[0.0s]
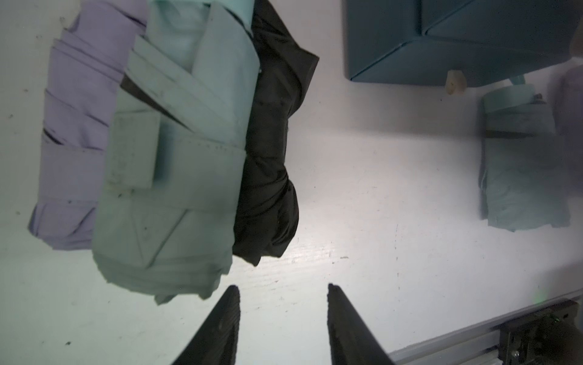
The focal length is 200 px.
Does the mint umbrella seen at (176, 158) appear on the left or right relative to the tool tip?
Left
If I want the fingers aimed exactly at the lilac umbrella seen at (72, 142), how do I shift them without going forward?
0.122 m left / 0.054 m up
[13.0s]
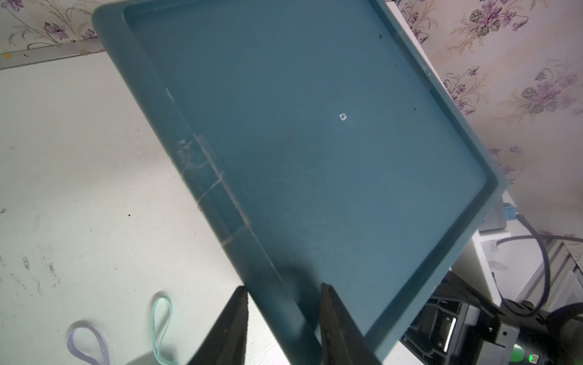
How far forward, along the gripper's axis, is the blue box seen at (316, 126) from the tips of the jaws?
About 0.060 m
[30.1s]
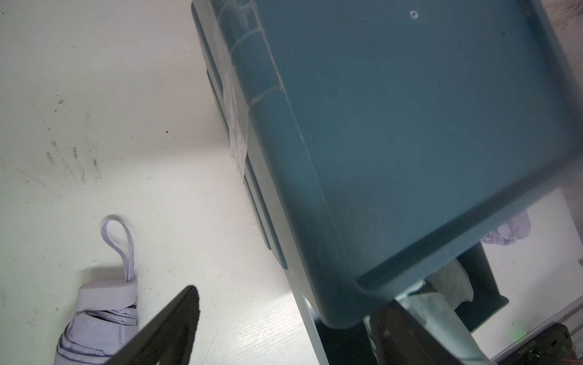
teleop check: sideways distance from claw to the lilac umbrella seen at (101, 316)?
0.200 m left
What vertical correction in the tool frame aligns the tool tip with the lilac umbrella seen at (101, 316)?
0.132 m down
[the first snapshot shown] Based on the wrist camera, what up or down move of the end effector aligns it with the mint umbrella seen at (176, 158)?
0.054 m up
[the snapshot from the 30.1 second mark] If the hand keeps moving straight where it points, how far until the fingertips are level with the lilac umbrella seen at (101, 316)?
About 0.072 m
